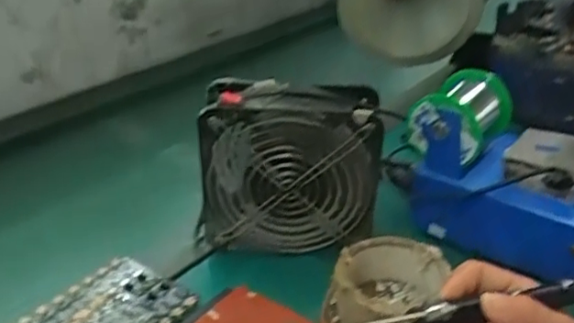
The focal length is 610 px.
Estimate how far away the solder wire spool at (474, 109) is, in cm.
56.8
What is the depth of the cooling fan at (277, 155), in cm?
53.4
